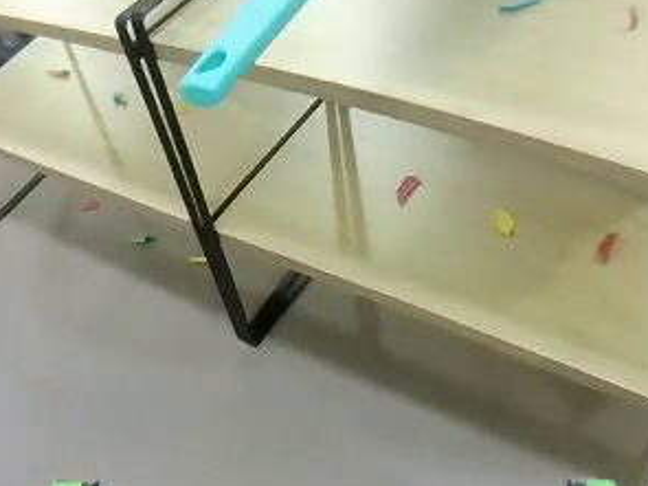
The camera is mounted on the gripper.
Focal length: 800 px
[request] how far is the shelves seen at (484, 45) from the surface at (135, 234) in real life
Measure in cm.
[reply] Approximately 54.1 cm.
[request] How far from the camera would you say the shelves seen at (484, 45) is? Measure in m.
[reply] Approximately 0.443 m.
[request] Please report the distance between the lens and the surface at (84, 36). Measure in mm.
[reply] Approximately 537 mm.
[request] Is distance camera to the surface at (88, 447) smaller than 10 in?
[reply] No.
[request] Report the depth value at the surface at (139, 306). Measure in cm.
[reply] Approximately 80.4 cm.
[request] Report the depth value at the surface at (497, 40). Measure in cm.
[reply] Approximately 44.5 cm.
